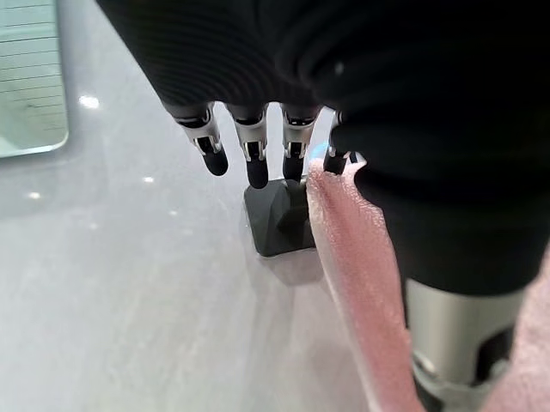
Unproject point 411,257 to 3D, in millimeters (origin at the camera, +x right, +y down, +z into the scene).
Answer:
(32, 9, 65)

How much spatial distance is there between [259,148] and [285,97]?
0.066m

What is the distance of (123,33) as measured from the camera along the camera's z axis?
0.063 metres

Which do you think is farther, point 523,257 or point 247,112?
point 247,112

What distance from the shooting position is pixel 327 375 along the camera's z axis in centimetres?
18.7

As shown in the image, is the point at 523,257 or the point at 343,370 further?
the point at 343,370

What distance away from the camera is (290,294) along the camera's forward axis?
0.198 metres

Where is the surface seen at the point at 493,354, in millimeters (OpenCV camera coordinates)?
(57, 35, 70)

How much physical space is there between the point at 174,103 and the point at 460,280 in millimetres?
98

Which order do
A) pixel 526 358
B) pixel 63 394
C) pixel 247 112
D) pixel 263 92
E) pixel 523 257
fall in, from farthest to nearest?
1. pixel 526 358
2. pixel 63 394
3. pixel 247 112
4. pixel 263 92
5. pixel 523 257

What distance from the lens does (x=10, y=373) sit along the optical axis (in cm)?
15.8

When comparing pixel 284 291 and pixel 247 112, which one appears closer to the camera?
pixel 247 112

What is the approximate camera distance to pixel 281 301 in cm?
19.5

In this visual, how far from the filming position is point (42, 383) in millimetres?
159

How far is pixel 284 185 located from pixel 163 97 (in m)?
0.110

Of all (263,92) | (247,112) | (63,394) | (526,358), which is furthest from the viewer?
(526,358)

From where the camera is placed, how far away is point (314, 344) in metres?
0.191

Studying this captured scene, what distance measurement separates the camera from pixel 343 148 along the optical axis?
6.7cm

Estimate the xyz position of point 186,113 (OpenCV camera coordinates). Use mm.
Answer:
(-35, -41, 101)

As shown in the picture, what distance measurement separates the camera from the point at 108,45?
22.6 centimetres

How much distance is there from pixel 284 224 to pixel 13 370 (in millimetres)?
194

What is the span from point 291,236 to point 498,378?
148 millimetres
